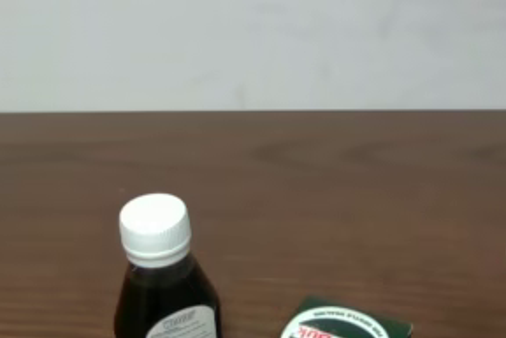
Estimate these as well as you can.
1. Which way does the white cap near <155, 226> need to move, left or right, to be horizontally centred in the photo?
right
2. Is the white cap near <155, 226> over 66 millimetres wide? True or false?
false
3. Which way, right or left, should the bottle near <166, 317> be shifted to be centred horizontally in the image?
right
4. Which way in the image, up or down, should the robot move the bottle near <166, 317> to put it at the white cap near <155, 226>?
up
